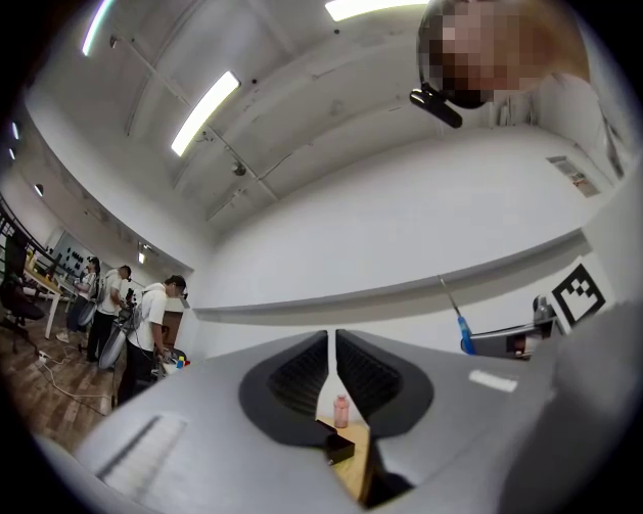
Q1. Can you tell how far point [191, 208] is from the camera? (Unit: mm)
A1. 2323 mm, roughly.

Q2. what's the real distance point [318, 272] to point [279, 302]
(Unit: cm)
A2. Close to 38.7 cm.

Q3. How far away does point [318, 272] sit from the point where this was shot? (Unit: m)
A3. Approximately 1.055 m.

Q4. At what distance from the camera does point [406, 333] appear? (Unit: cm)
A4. About 71.5 cm.

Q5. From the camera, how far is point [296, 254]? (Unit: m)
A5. Around 1.269 m.

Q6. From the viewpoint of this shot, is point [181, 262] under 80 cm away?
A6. No

